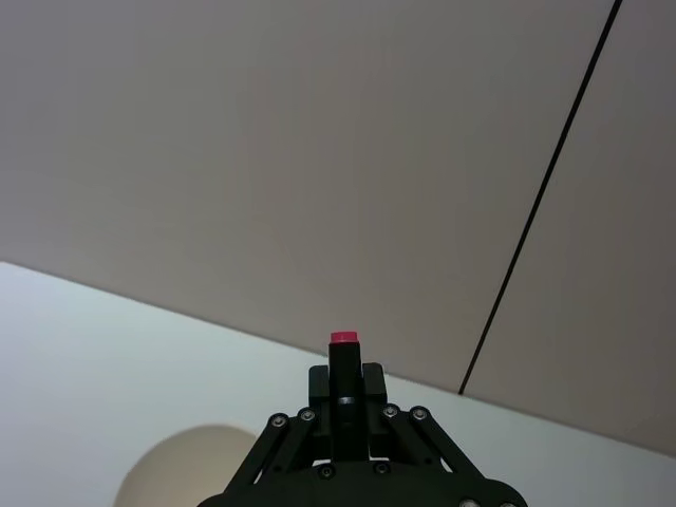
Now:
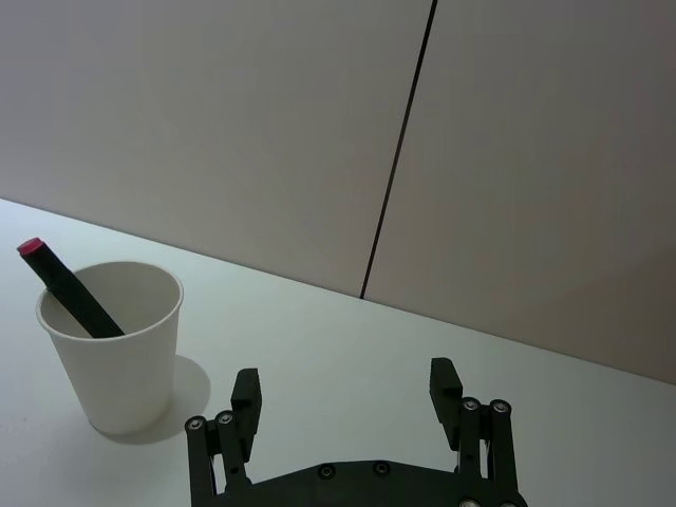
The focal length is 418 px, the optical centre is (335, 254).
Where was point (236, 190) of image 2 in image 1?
[320, 280]
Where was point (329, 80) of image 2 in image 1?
[445, 165]
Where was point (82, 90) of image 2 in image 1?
[148, 171]
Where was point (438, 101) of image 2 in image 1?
[587, 192]
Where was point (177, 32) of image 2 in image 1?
[261, 110]
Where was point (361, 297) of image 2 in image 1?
[460, 393]
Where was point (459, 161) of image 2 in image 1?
[607, 258]
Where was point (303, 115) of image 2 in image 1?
[409, 203]
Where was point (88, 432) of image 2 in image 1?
out of view
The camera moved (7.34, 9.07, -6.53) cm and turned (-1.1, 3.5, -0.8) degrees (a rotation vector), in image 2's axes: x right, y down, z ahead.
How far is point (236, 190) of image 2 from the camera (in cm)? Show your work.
Same point in image 1: (320, 280)
Lens distortion: small
Without the rotation = (320, 280) rotated by (1.1, -3.5, 0.8) degrees = (294, 272)
Shift in y = 272 - 190 = 82 px
Pixels from centre = 272 - 254 = 18 px
Depth = (focal length * move down - pixels from centre * move ahead) / shift = (418 * 9.07 - 18 * (-6.53)) / 82 = (3791.26 - (-117.54)) / 82 = 3908.8 / 82 = 47.7 cm
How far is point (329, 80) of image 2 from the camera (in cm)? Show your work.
Same point in image 1: (445, 165)
Lens distortion: small
Without the rotation = (445, 165) rotated by (1.1, -3.5, 0.8) degrees = (420, 159)
Shift in x = 420 - 329 = 91 px
Pixels from centre = 420 - 335 = 85 px
Depth = (focal length * move right - pixels from centre * move ahead) / shift = (418 * 7.34 - 85 * (-6.53)) / 91 = (3068.12 - (-555.05)) / 91 = 3623.17 / 91 = 39.8 cm
